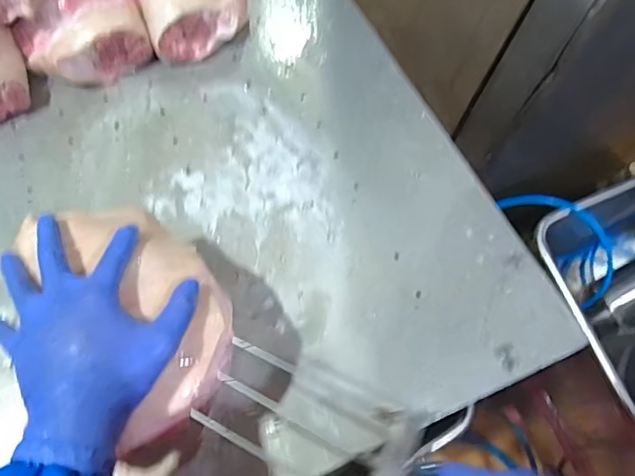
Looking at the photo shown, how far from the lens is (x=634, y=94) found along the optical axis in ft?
4.128

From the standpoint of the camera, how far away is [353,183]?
640mm

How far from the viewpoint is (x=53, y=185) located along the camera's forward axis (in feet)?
1.996

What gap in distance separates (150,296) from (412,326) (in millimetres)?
304

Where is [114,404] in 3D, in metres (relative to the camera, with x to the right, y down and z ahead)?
(-0.139, 0.114, 0.328)

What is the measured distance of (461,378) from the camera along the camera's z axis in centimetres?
55.1

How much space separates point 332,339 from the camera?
1.805 feet

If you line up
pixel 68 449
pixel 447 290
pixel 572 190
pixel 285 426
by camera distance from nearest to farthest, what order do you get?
pixel 68 449 < pixel 285 426 < pixel 447 290 < pixel 572 190

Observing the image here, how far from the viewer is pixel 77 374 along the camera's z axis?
330mm

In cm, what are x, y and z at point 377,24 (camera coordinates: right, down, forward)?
(12.7, -45.7, 106.0)

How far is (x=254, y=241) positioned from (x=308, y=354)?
0.495 ft

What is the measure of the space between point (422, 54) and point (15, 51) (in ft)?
2.307

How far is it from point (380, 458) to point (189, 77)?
21.79 inches

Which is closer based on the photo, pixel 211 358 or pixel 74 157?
pixel 211 358

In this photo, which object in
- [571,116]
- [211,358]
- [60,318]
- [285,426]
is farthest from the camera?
[571,116]

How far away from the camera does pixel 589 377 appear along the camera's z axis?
877 millimetres

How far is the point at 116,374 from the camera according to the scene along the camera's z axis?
336 mm

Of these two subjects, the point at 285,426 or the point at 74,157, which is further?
the point at 74,157

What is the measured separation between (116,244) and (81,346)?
0.299 ft

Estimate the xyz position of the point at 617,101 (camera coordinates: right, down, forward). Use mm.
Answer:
(740, -339, 1281)

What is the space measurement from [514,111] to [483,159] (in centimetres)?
12.8

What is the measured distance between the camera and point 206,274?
0.435m

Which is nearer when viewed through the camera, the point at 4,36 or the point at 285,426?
the point at 285,426
